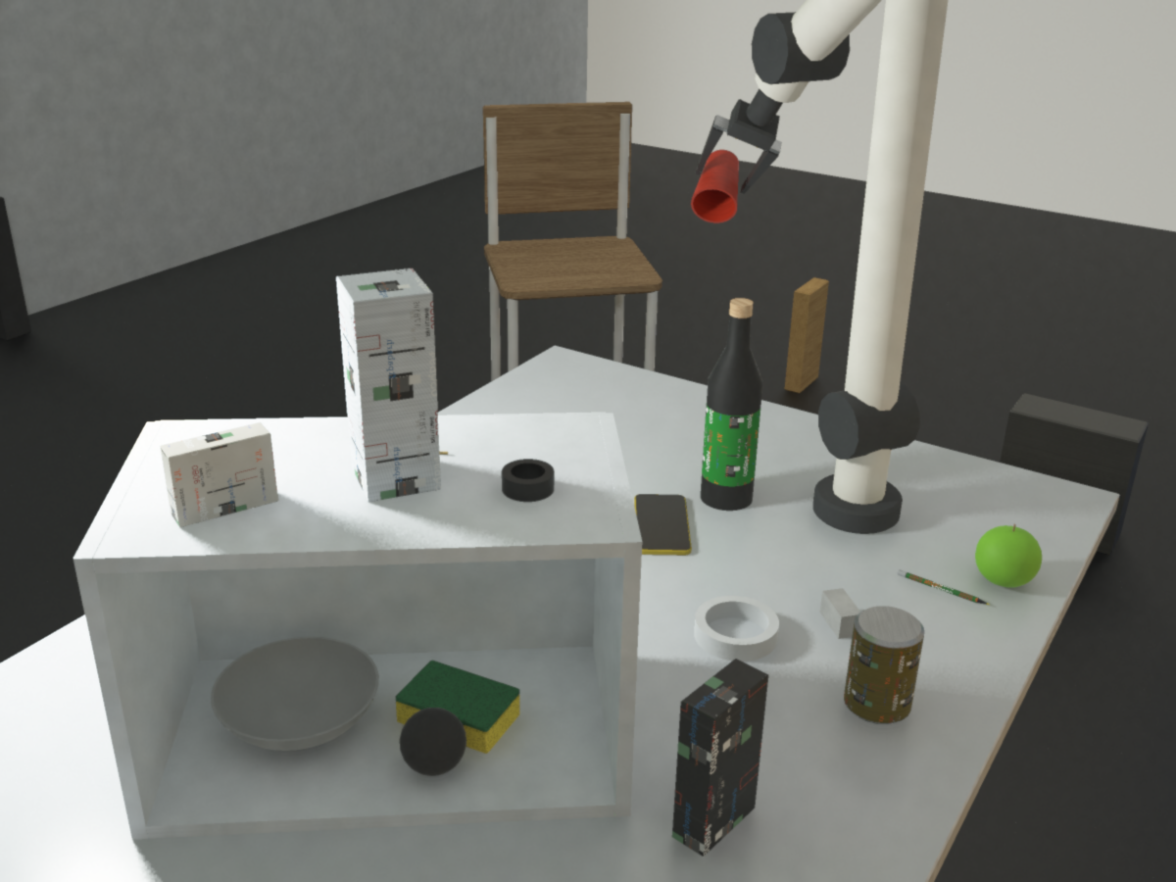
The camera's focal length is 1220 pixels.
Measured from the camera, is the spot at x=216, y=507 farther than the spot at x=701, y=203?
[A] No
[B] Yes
A
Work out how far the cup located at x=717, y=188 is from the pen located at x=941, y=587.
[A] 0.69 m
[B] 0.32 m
A
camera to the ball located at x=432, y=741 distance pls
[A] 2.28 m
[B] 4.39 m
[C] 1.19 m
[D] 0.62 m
C
